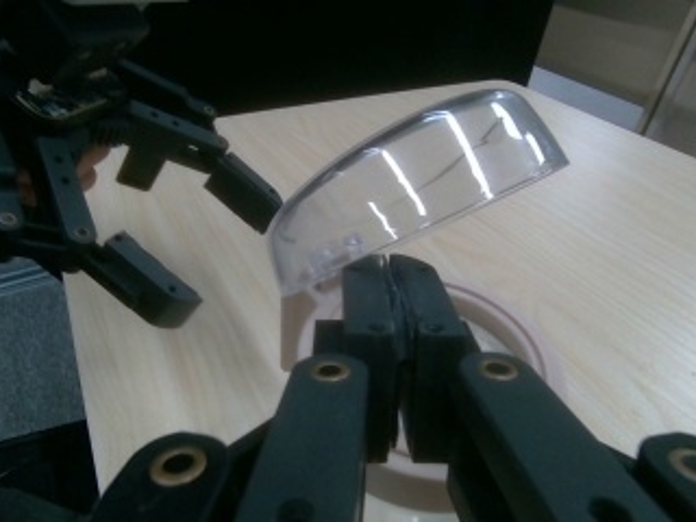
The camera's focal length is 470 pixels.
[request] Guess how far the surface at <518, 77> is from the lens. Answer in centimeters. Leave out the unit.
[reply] 139.4
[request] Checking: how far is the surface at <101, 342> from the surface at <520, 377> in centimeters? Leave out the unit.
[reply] 24.9
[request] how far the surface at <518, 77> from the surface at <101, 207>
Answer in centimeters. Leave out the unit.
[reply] 134.0
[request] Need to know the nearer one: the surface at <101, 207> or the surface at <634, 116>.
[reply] surface at <101, 207>
